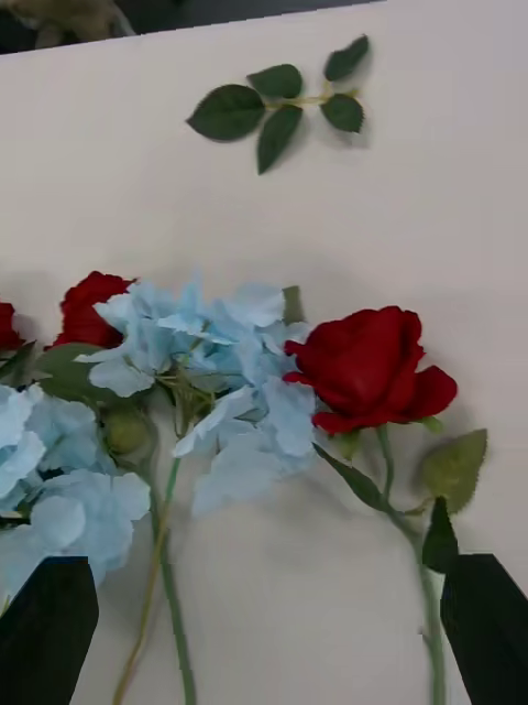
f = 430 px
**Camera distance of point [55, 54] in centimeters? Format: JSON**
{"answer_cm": 46.8}

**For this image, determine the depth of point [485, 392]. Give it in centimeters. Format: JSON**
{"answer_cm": 26.7}

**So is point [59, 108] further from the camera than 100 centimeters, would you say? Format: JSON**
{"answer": false}

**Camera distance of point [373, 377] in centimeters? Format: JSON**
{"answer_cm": 23.0}

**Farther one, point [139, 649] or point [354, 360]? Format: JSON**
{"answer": "point [139, 649]"}

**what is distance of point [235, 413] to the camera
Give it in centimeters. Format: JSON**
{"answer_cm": 24.1}

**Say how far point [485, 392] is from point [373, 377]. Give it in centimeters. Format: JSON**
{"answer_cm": 8.9}

